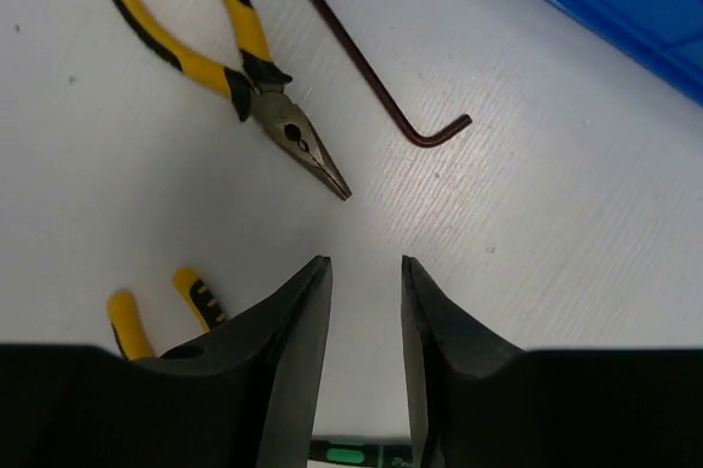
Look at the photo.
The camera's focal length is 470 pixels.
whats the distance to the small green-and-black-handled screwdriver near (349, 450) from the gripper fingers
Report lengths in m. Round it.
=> I'd put it at 0.17 meters.
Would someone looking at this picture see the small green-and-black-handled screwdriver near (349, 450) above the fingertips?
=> No.
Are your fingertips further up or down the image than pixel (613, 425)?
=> In the image, the fingertips appear further up.
